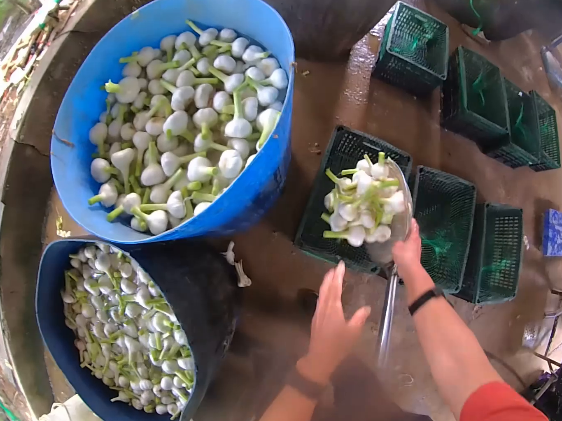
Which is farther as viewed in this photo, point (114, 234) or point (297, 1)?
point (297, 1)

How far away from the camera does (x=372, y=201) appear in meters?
0.647

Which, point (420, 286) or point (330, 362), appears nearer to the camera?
point (330, 362)

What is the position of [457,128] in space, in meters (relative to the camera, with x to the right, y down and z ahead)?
(0.883, -0.432, 1.008)

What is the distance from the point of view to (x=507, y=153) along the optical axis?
3.034 feet

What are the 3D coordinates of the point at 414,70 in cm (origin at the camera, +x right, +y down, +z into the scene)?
(55.8, -62.0, 86.5)

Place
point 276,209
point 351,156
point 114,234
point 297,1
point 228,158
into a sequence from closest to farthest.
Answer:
1. point 114,234
2. point 228,158
3. point 297,1
4. point 351,156
5. point 276,209

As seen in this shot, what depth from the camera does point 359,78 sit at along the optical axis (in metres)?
1.087

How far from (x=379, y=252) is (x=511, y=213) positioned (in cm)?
80.6

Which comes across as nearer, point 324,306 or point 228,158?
point 324,306

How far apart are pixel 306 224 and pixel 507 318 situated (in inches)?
58.70

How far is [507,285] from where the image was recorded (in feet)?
2.713

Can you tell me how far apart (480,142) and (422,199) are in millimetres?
669

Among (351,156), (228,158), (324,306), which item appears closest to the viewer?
(324,306)

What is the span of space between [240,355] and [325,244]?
646 millimetres

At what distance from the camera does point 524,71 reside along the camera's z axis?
107.0cm

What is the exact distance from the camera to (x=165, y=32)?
51.9 centimetres

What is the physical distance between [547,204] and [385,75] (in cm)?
152.8

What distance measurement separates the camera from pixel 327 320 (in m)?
0.339

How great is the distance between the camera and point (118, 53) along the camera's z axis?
0.465 meters

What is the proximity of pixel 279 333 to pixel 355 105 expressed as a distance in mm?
1086

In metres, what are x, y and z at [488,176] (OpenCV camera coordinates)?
(1.160, -0.202, 1.061)

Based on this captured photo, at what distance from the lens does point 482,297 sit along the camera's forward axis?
31.81 inches
